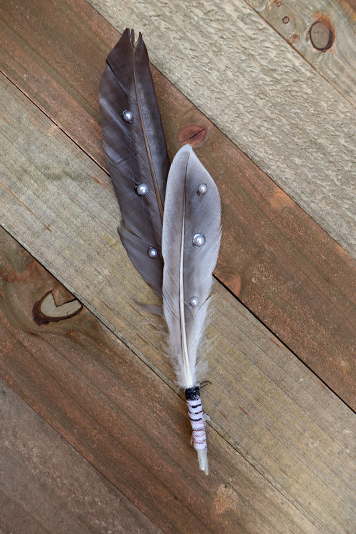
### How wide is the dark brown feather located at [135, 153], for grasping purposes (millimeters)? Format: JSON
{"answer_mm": 35}

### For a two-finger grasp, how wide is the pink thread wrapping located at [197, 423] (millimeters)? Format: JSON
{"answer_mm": 8}

